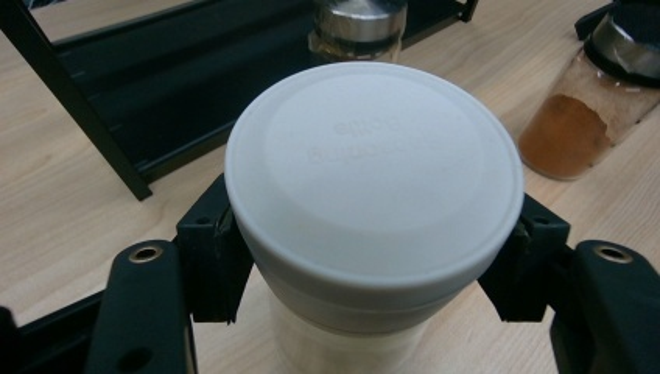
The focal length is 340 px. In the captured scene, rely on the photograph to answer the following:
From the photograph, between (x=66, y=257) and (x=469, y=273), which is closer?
(x=469, y=273)

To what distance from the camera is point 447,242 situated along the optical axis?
2.43 inches

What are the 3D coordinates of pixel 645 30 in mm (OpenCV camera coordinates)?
(168, -84, 179)

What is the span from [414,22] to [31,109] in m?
0.376

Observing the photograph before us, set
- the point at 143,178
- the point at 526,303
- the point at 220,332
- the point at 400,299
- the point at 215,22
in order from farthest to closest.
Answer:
the point at 215,22, the point at 143,178, the point at 220,332, the point at 526,303, the point at 400,299

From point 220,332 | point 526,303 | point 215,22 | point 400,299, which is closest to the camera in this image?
point 400,299

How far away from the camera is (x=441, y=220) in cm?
6.4

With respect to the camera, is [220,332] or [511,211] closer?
[511,211]

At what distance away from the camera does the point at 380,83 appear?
8.8 centimetres

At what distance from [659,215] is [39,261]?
0.428 meters

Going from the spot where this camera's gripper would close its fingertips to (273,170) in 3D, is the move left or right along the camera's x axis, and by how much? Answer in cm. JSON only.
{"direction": "left", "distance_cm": 2.1}

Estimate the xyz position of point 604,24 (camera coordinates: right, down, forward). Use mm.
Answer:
(159, -95, 195)

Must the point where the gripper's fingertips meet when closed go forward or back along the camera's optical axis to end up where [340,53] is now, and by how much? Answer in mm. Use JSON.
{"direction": "forward", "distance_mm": 100}

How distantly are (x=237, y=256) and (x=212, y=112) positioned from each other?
8.23 inches

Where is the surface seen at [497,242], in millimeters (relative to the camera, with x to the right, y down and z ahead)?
(31, 10, 63)

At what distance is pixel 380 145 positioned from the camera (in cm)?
7.5

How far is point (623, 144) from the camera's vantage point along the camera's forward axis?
0.947ft

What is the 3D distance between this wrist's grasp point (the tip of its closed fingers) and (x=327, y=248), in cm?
5.4

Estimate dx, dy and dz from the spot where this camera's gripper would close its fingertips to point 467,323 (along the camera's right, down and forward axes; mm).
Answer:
(71, 72, 84)

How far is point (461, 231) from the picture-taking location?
63 mm

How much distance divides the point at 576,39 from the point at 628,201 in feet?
0.719

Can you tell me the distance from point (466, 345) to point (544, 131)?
16.4 centimetres

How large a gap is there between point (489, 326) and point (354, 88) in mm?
177

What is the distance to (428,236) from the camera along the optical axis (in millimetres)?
62

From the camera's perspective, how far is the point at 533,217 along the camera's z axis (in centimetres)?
7.7

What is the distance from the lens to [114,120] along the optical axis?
0.843 ft

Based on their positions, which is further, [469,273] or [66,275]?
[66,275]
